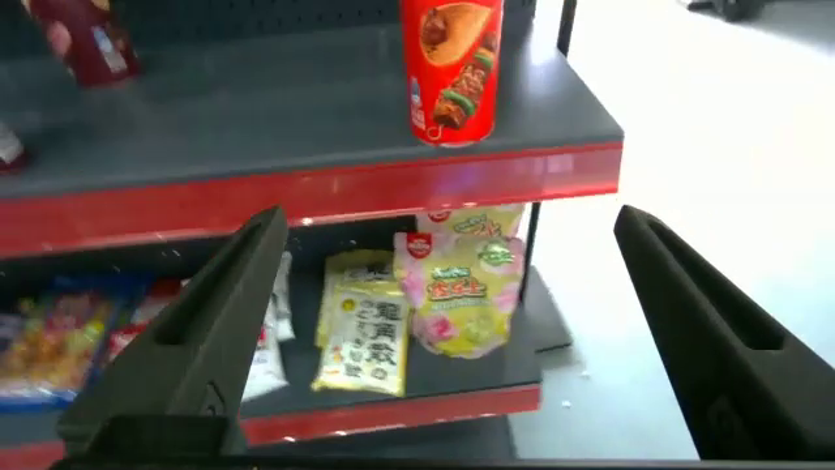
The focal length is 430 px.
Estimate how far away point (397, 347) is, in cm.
66.7
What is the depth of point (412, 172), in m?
0.313
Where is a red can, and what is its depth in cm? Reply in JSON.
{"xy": [450, 28], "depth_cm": 25.4}
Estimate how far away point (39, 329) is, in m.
0.696
